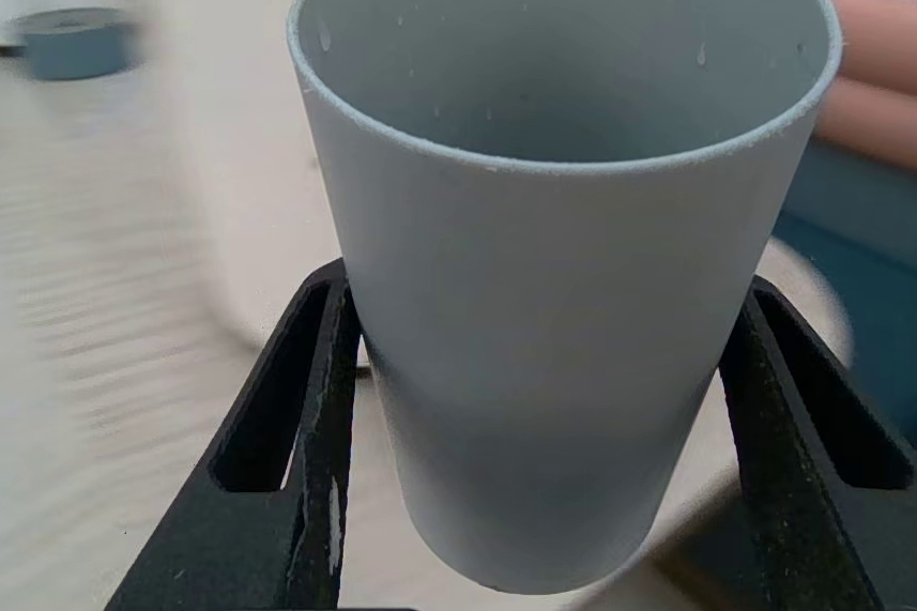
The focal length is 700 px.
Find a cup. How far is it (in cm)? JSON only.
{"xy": [566, 69], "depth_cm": 13.1}
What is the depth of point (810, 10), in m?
0.091
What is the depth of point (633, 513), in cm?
12.9
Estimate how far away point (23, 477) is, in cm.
34.9
